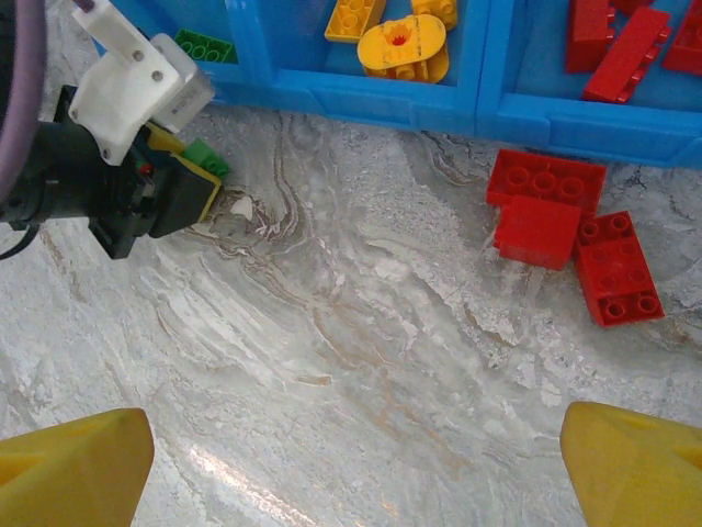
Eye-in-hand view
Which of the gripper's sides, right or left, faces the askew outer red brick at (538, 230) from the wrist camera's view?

Right.

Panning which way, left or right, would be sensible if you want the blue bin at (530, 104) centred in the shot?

Right.

